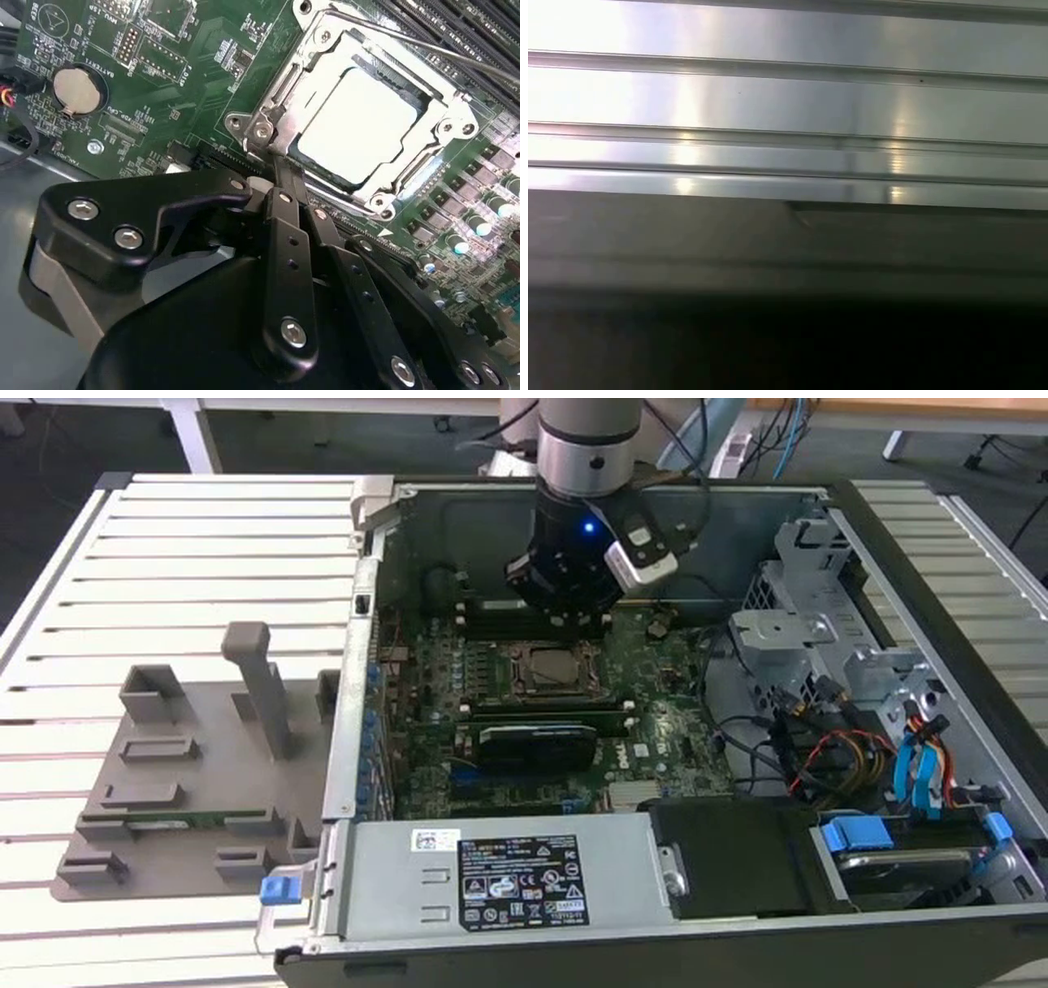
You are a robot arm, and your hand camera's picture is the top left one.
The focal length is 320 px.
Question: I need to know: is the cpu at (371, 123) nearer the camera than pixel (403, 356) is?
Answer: No

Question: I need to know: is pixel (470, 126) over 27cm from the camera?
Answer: No

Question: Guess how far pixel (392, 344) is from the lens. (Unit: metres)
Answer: 0.07m

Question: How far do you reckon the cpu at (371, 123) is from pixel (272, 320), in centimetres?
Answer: 11cm

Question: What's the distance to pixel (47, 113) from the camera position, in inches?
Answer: 6in

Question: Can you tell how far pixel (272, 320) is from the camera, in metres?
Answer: 0.06m

